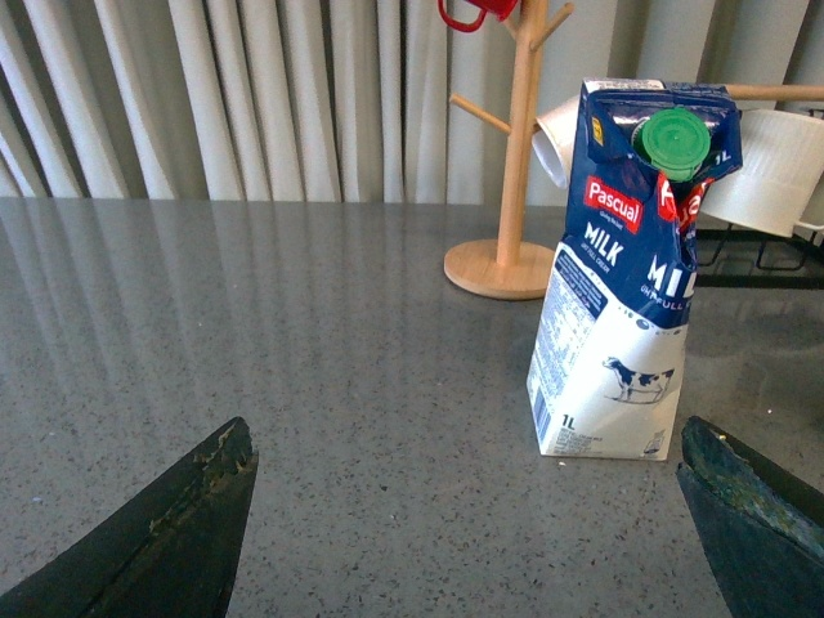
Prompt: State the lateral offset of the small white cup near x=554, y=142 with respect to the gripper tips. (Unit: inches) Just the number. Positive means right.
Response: 4

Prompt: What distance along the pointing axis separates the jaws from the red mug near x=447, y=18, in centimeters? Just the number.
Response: 41

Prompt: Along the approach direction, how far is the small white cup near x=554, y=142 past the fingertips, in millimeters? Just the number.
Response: 369

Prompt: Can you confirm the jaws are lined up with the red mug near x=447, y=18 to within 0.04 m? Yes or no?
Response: No

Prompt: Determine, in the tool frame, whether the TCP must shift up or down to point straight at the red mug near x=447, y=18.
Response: up

